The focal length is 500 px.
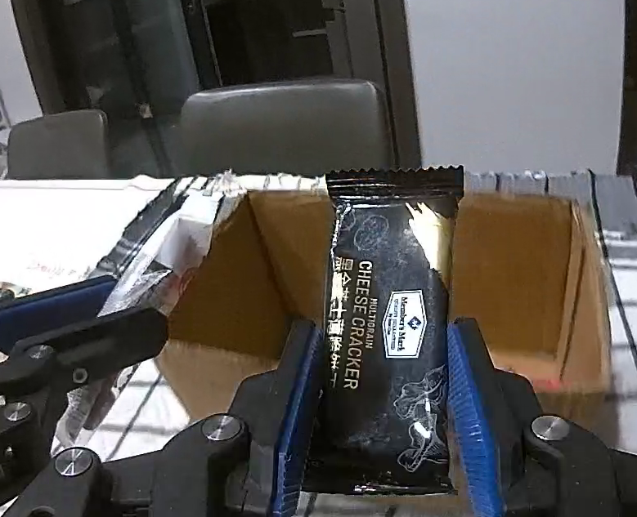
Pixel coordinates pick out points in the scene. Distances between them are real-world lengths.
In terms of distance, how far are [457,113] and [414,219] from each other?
133.0 cm

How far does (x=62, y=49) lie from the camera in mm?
1796

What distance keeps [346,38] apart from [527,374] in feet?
4.63

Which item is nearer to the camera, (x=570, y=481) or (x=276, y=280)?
(x=570, y=481)

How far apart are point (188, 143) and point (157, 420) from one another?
53.3 centimetres

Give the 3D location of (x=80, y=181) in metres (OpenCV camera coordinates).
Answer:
(-0.460, -0.133, 0.885)

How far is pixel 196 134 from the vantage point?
2.642ft

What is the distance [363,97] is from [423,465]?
0.65 metres

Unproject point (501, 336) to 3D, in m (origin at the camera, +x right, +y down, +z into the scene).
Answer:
(0.136, 0.061, 0.361)

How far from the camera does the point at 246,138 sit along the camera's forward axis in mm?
770

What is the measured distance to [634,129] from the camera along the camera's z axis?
1605mm

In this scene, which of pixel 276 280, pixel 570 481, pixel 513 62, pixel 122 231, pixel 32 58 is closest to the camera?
pixel 570 481

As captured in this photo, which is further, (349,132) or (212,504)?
(349,132)

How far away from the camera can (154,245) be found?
172 millimetres

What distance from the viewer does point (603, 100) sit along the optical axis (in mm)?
1174

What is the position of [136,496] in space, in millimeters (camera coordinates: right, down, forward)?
(-31, 40, 74)

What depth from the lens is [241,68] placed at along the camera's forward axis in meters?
3.51

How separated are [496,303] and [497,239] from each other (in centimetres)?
5.7

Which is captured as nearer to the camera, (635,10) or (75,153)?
(75,153)

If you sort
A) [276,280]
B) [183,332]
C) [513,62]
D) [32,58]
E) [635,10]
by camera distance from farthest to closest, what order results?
1. [635,10]
2. [32,58]
3. [513,62]
4. [276,280]
5. [183,332]

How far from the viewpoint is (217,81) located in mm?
1651

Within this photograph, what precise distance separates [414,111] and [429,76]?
0.12 metres

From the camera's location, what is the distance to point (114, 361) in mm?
140
